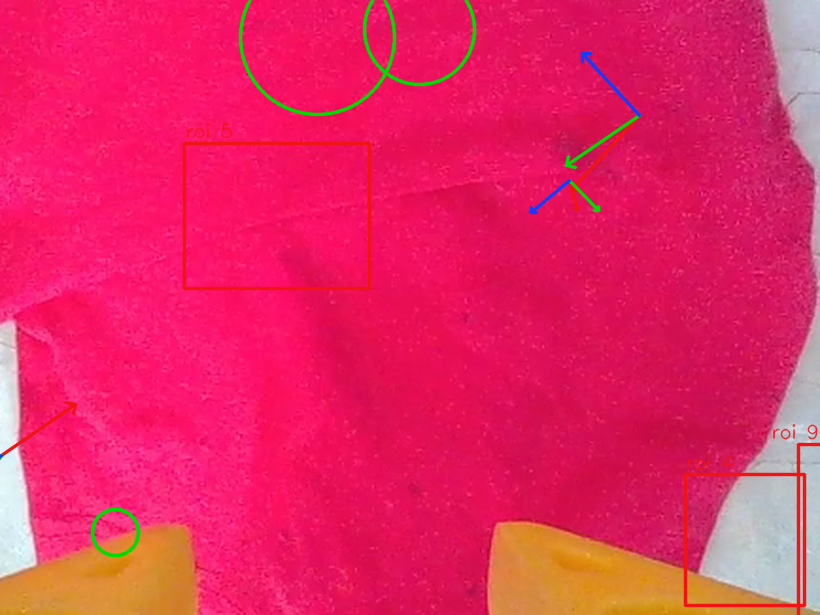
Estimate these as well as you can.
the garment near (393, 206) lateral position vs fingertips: 14 mm to the right
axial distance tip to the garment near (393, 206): 98 mm
